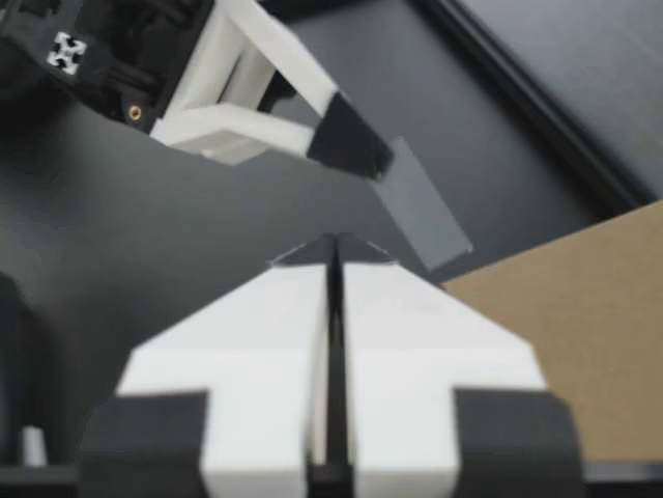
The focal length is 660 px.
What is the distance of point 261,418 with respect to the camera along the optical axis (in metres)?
0.059

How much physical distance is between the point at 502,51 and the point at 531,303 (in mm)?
283

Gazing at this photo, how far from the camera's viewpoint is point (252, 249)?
46.7 cm

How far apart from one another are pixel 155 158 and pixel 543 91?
0.301 m

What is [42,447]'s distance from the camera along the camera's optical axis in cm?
37.2

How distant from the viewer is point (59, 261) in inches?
18.43

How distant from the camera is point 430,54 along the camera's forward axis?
1.777ft

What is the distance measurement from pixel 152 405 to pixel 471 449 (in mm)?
29

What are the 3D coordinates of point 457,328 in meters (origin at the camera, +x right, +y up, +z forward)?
(0.015, -0.008, 0.074)

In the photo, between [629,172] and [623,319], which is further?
[629,172]

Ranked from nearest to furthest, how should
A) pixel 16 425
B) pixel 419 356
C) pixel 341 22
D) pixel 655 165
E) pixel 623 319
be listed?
pixel 419 356 → pixel 623 319 → pixel 16 425 → pixel 655 165 → pixel 341 22

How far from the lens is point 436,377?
63 millimetres

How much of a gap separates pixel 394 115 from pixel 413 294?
0.433 metres

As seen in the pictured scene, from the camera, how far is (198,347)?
70mm

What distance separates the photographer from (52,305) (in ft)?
1.461

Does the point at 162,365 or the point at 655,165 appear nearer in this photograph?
the point at 162,365

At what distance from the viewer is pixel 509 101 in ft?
1.623

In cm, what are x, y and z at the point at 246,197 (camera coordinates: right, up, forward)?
(-6.2, 4.6, 49.5)

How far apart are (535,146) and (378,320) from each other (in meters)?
0.432

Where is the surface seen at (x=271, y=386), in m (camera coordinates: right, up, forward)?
(-0.005, -0.012, 0.063)

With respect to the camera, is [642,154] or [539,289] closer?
[539,289]

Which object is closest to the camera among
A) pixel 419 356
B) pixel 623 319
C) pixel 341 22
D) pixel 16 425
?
pixel 419 356

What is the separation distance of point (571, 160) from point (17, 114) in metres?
0.449
